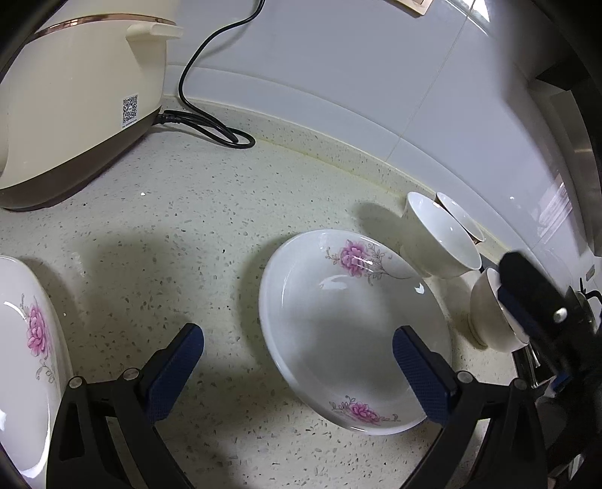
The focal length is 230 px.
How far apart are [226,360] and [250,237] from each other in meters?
0.097

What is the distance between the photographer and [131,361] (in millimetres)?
88

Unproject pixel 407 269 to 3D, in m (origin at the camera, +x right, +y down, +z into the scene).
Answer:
(0.095, 0.011, 0.186)

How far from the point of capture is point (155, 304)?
0.377 feet

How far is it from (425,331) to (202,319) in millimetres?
158

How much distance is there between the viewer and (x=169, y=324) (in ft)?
0.366

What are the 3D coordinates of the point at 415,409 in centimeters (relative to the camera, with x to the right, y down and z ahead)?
(6.8, 8.7, 10.0)

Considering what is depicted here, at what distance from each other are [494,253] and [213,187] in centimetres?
64.8

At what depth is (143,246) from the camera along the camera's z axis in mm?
135

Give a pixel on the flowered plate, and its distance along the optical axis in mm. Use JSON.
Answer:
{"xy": [354, 331], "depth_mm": 151}

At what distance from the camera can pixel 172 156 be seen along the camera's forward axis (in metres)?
0.218

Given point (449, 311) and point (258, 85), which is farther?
point (258, 85)

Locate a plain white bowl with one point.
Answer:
(440, 241)

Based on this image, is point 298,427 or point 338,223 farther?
point 338,223

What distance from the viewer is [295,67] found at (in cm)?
25.2

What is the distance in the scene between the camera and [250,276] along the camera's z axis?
155 mm

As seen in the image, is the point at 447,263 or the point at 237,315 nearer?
the point at 237,315

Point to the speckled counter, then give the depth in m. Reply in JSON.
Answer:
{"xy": [211, 211], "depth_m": 0.182}

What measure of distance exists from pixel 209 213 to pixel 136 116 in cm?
13.5

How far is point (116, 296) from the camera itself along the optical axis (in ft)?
0.346
